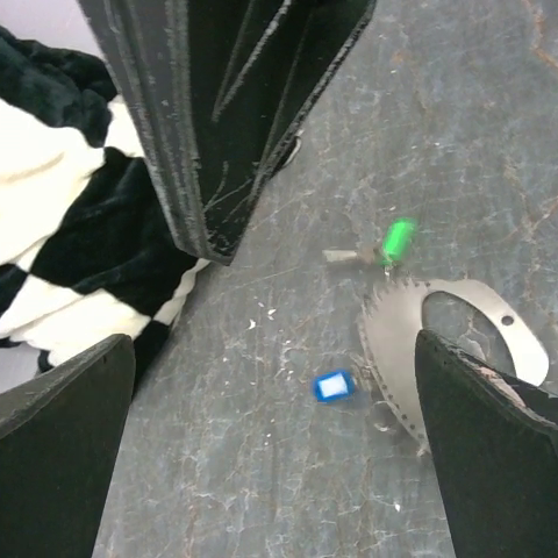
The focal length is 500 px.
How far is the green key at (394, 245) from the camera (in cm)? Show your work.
Actual size ~ 4.7 cm
Edges: (386, 264), (406, 219)
Size in the image = sqrt((406 - 386)**2 + (264 - 219)**2) = 49 px
Depth = focal length * actual size / size in the image = 500 * 4.7 / 49 = 48.0 cm
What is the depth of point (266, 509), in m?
0.426
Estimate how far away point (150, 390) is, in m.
0.562
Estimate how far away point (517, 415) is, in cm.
8.7
